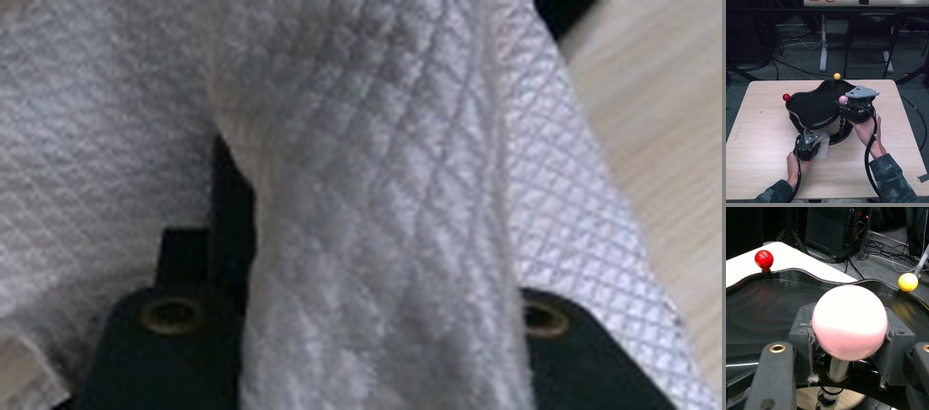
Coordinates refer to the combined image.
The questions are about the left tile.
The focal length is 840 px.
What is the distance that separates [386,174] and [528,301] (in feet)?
0.072

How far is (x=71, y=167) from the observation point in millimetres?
103

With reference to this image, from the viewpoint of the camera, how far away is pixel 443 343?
2.70 inches

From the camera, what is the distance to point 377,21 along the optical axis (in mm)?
77

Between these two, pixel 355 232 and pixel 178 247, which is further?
pixel 178 247

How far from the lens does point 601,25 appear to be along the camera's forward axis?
15.5 centimetres

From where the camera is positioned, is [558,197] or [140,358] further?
[558,197]

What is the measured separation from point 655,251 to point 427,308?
0.077 metres

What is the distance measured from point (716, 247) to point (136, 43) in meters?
0.093

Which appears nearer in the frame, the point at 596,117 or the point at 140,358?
the point at 140,358

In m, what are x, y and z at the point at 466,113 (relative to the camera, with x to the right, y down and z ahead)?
(0.009, -0.008, 0.075)

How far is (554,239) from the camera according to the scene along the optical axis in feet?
0.341

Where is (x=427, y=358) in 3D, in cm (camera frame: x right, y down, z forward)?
(0.5, 1.2, 6.8)

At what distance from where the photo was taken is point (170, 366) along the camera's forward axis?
7.1 centimetres

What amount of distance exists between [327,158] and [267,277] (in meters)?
0.012

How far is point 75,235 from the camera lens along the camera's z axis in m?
0.099

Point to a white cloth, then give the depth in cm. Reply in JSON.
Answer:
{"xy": [344, 70], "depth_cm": 7.7}

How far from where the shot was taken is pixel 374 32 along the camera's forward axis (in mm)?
77
